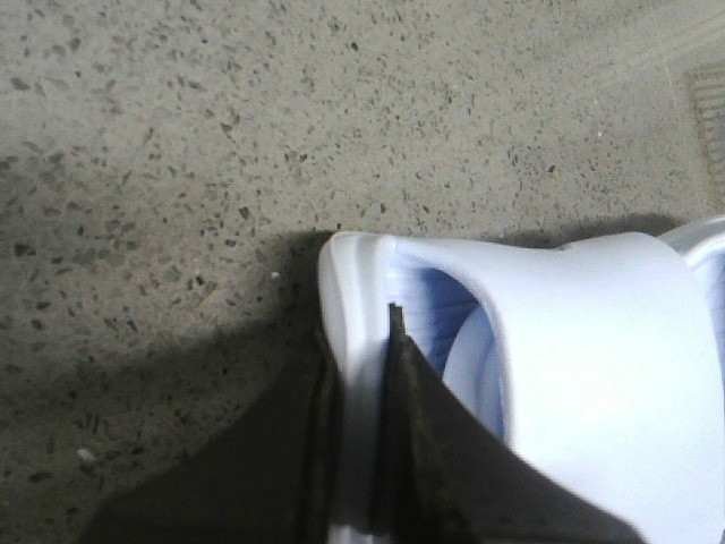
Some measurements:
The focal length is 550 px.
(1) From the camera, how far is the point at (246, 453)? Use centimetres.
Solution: 7.2cm
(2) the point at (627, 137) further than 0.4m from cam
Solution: no
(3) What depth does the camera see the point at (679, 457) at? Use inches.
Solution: 7.1in
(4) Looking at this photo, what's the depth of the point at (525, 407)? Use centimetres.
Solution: 15.0cm
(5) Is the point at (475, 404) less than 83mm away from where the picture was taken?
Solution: no
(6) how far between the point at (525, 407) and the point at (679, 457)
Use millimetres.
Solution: 71mm
